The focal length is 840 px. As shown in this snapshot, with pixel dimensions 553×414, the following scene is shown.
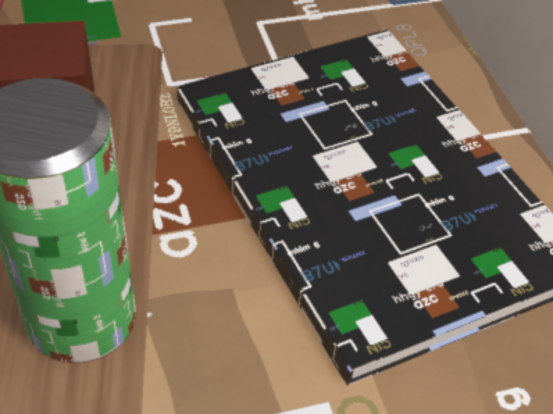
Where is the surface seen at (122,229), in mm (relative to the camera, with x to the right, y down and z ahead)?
(-65, 10, 357)

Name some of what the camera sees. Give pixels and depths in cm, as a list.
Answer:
- can (56,214): 31.3 cm

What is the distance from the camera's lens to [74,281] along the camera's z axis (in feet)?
1.131

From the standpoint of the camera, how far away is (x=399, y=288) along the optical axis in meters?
0.418

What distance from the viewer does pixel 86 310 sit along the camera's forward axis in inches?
14.26

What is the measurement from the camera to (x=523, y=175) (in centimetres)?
49.5

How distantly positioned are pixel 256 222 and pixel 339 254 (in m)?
0.049

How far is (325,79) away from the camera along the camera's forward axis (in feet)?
1.710

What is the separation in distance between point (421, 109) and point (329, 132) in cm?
6.1

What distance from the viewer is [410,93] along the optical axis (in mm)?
517

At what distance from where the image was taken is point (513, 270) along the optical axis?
429 millimetres

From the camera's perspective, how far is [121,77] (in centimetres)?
53.4

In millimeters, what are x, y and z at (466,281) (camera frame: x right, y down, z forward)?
(95, 37, 423)
